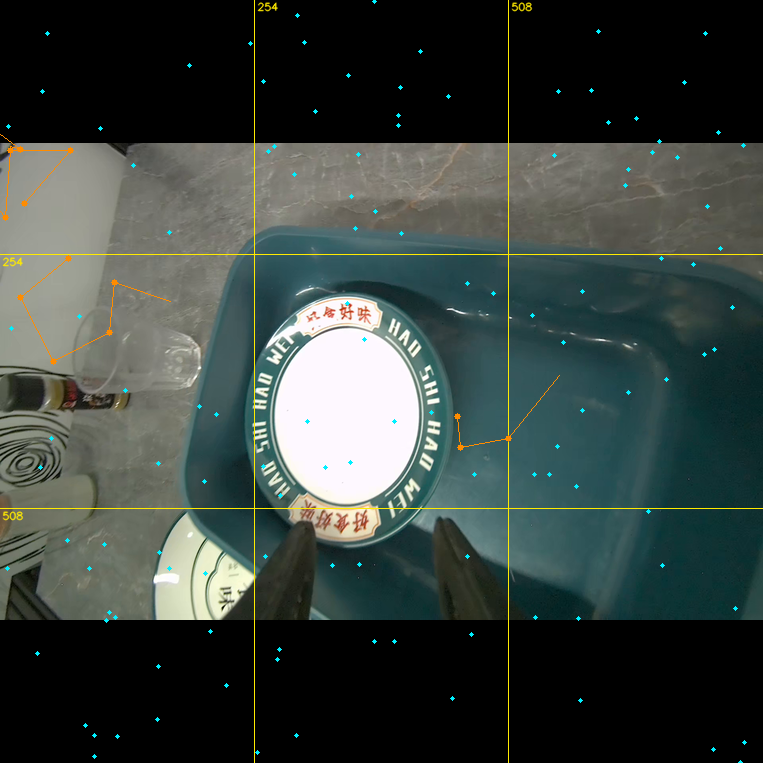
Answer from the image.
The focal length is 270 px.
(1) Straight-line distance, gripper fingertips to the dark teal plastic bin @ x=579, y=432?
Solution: 17.9 centimeters.
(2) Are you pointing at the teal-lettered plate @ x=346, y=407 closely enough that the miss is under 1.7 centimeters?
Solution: No.
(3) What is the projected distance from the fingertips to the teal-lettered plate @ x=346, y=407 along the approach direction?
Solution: 13.5 centimeters.
